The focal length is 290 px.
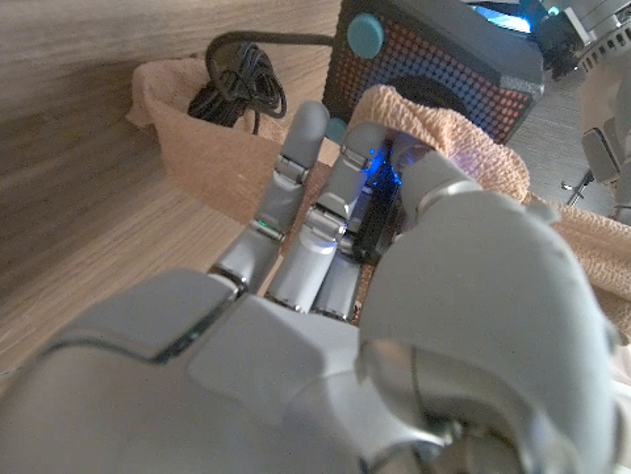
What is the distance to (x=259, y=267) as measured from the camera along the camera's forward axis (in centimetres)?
10.8

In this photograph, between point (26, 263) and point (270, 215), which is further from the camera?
point (26, 263)

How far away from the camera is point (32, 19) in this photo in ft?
0.53

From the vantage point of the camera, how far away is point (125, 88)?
205 mm

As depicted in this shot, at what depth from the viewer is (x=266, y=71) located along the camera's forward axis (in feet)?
0.87

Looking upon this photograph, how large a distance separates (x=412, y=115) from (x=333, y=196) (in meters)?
0.04

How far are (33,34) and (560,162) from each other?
2316 millimetres

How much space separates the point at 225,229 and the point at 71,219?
138 millimetres

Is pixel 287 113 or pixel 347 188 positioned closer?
pixel 347 188

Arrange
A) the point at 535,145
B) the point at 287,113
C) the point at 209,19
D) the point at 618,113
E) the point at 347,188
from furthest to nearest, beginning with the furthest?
the point at 535,145, the point at 287,113, the point at 209,19, the point at 618,113, the point at 347,188

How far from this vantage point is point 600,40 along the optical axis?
0.20m

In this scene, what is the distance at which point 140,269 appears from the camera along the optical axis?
257 mm

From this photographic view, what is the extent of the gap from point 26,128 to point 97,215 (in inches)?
2.28

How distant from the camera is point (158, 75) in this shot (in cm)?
20.4

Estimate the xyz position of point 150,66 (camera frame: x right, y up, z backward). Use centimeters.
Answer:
(-10.1, 9.8, -20.1)

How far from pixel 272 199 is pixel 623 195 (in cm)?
21.7

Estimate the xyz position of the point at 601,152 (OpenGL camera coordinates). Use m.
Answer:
(0.241, 0.066, -0.218)

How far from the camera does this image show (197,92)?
0.762ft

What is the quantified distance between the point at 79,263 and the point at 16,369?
0.217 feet

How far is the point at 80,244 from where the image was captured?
8.37 inches

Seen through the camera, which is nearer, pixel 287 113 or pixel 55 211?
pixel 55 211

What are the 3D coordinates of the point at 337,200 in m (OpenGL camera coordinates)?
(0.009, 0.012, -0.110)

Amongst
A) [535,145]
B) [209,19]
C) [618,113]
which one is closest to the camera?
[618,113]
